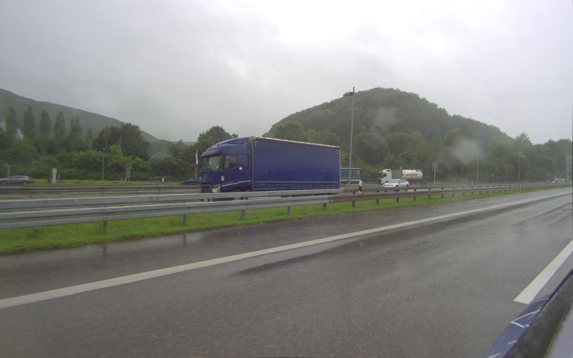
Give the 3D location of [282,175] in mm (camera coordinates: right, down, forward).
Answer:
(-36, 0, 18931)

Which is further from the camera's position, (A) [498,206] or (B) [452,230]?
(A) [498,206]

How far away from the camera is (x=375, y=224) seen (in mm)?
8962

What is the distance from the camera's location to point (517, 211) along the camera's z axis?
12.8 metres

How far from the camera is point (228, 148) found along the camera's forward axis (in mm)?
16648

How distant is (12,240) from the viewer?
688 cm

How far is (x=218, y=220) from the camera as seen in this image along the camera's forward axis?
29.8 ft

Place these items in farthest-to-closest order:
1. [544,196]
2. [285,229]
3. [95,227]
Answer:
[544,196], [285,229], [95,227]

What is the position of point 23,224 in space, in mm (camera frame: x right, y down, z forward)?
(-5242, 949, 5997)

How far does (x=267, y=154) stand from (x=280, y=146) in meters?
1.19

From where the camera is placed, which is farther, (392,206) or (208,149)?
(208,149)

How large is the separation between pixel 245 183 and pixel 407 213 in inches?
354

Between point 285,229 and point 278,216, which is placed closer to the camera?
point 278,216

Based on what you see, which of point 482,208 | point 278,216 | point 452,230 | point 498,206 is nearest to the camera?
point 452,230

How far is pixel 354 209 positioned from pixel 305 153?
8.37 m

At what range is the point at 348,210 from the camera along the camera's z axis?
40.3 ft

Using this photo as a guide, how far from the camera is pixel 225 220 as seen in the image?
9131mm

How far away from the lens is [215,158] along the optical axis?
729 inches

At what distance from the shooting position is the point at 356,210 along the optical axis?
12513 mm

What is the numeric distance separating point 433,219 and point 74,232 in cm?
1070

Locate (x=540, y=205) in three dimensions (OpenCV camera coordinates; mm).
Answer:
(13685, 1540, 15704)

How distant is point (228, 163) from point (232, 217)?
7.12m

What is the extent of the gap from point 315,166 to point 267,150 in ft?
14.2
